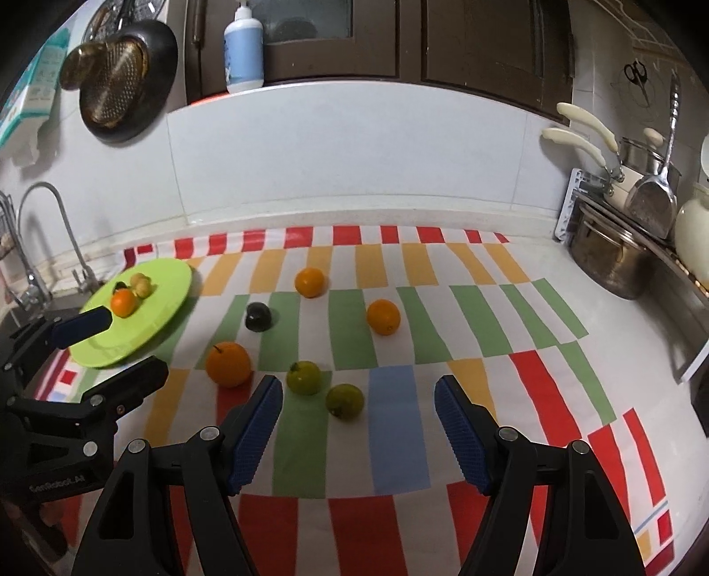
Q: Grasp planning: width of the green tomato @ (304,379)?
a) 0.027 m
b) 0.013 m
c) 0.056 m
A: a
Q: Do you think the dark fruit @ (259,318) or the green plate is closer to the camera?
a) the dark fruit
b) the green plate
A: a
